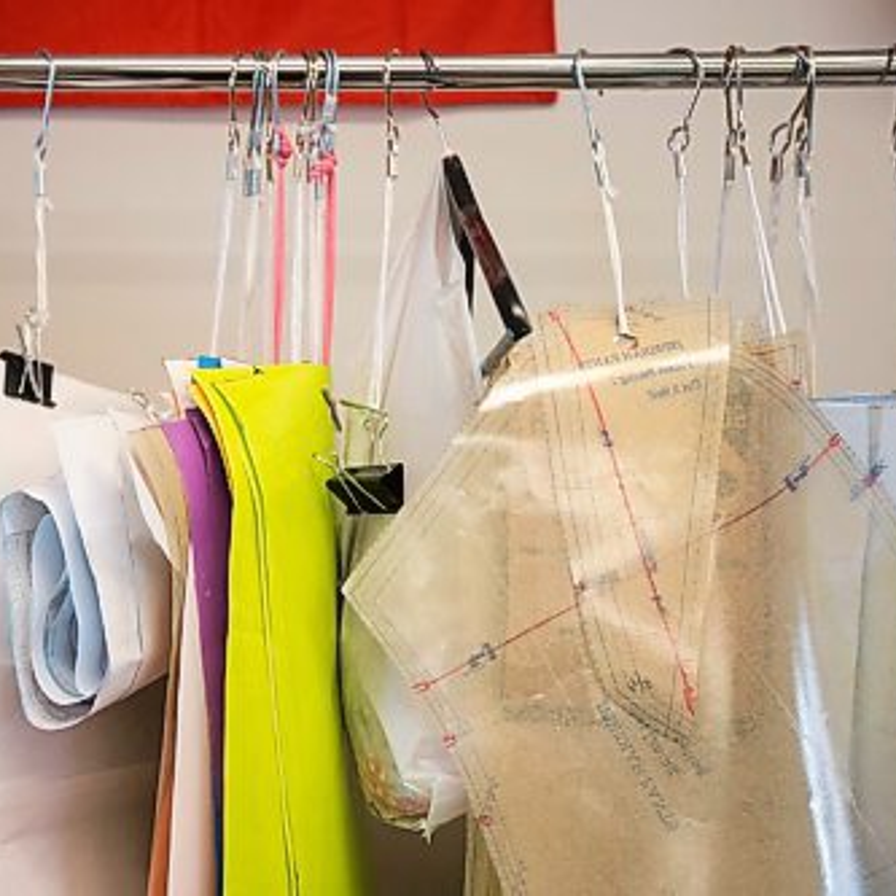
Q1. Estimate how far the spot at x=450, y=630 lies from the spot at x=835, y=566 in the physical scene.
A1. 238 millimeters

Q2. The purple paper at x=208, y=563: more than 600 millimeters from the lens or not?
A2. yes

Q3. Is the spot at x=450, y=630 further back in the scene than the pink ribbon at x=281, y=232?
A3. no

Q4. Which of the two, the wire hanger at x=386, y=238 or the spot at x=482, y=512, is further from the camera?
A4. the wire hanger at x=386, y=238

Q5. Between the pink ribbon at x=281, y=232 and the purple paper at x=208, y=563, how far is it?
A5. 306 millimeters

